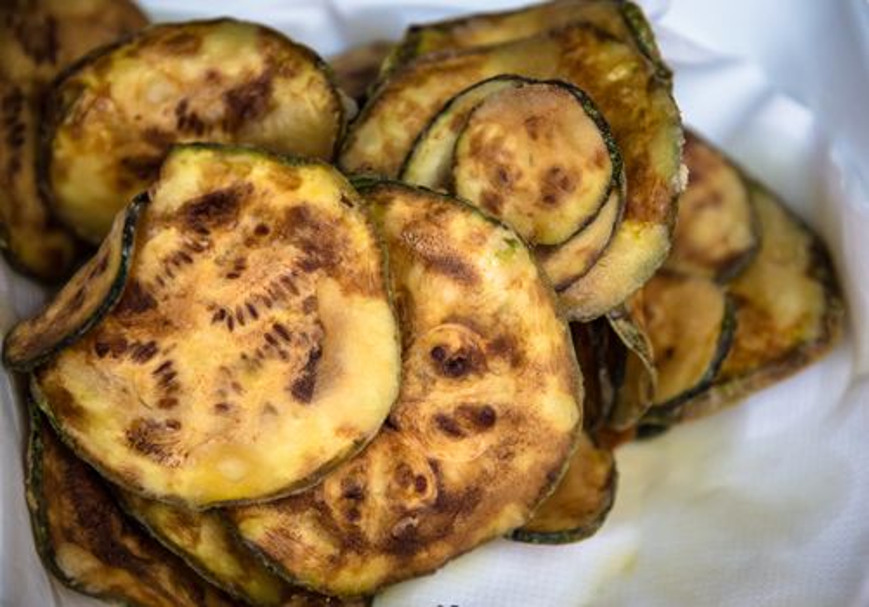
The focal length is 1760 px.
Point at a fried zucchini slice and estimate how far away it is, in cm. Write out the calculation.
Pixel: (441, 411)
Opposite edges: (361, 592), (514, 234)
Size in the image = sqrt((514 - 361)^2 + (592 - 234)^2) = 389 px
Real size ≈ 6.8 cm
Depth = focal length * real size / size in the image = 1760 * 6.8 / 389 = 30.8 cm
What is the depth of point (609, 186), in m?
0.308
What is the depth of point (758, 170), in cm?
39.2
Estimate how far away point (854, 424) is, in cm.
36.1
